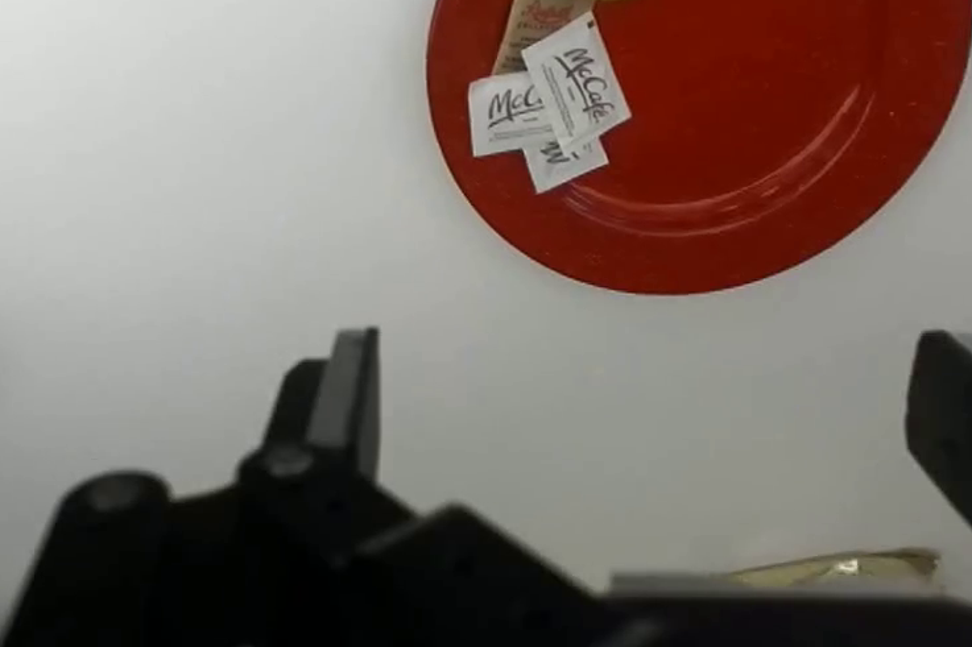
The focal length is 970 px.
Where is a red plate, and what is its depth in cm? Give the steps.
Location: (793, 37)
Endpoints: (429, 39), (970, 39)
Apparent size = 970 - 429 = 541 px
Actual size ≈ 25.8 cm
Distance from the camera = focal length · actual size / apparent size = 970 · 25.8 / 541 = 46.3 cm
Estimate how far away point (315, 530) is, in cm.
10.3
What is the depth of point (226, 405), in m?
0.62
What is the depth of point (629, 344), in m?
0.58
